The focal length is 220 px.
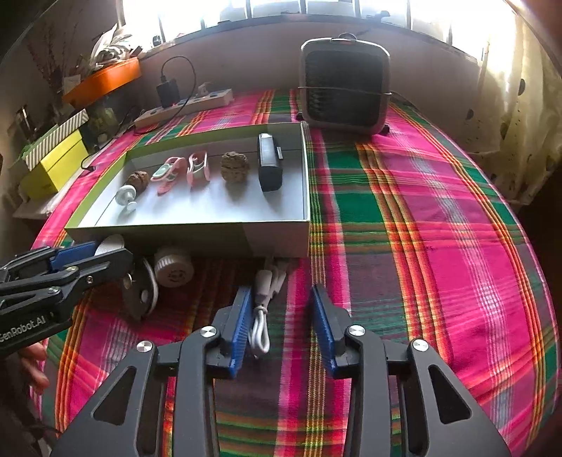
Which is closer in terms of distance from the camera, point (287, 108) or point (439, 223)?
point (439, 223)

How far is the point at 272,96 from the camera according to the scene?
416mm

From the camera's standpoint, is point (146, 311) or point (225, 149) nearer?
point (146, 311)

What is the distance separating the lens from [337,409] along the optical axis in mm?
84

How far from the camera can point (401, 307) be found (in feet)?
0.38

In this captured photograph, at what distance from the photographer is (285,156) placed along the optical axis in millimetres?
224

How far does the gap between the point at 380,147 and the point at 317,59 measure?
0.14 metres

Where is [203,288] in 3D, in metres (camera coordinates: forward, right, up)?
(0.137, -0.051, -0.036)

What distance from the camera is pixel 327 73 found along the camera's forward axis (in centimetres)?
20.3

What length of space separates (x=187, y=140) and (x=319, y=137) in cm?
16.6

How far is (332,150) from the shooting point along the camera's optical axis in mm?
234

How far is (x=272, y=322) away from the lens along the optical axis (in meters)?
0.12

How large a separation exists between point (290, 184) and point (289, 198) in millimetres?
20

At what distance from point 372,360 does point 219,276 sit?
0.364ft

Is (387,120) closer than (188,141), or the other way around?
(188,141)

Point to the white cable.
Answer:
(261, 316)

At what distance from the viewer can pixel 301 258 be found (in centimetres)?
14.6

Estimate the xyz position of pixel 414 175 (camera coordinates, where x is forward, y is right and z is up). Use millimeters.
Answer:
(198, 148, 66)
